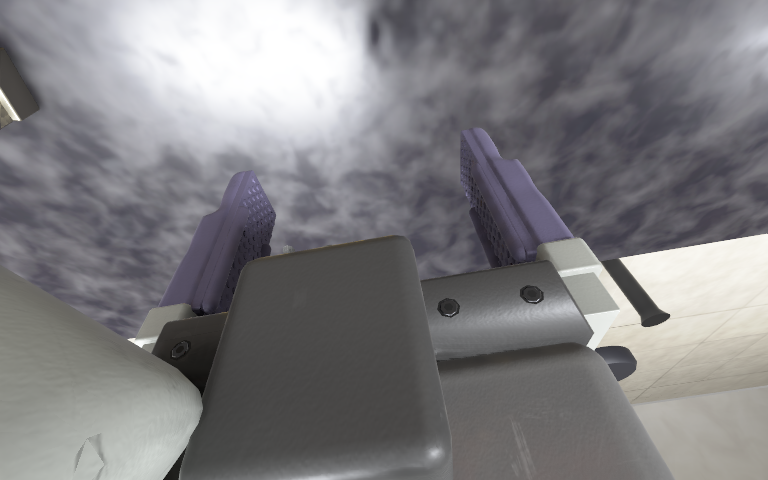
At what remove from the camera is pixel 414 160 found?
0.354m

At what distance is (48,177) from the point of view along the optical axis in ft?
1.088

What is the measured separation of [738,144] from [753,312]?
3.555 meters

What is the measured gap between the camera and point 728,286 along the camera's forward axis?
2324mm

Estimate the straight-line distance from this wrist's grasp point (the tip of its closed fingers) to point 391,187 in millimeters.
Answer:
225

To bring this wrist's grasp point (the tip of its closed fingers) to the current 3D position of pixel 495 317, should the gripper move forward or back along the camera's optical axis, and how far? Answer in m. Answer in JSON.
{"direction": "back", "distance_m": 0.089}

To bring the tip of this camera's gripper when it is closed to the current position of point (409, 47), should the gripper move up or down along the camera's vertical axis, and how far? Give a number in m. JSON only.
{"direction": "up", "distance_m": 0.133}

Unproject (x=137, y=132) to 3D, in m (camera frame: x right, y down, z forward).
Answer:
(-0.235, -0.102, 0.307)

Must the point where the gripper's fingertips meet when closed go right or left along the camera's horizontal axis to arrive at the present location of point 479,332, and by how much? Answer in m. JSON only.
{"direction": "right", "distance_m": 0.030}

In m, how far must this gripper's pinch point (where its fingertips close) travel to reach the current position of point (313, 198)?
0.236

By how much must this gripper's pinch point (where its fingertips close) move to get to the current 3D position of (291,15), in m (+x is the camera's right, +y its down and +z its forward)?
(-0.061, -0.145, 0.097)

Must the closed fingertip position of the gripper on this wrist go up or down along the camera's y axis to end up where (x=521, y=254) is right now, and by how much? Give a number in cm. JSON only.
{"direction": "down", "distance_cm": 3.5}

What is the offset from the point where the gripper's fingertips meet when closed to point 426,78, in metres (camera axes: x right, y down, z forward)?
(0.050, -0.117, 0.139)

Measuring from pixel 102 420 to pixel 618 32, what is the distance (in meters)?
0.392

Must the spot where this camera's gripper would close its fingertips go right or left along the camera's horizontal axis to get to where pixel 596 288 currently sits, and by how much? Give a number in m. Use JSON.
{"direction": "right", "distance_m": 0.063}

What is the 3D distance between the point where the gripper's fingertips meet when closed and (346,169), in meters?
0.207

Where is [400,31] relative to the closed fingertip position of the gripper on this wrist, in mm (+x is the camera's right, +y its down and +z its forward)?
(25, -141, 111)

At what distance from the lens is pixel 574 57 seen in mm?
292

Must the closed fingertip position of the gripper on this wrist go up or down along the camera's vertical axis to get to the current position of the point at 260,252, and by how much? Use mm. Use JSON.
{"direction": "down", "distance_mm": 36}

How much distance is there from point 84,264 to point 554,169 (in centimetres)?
60.7
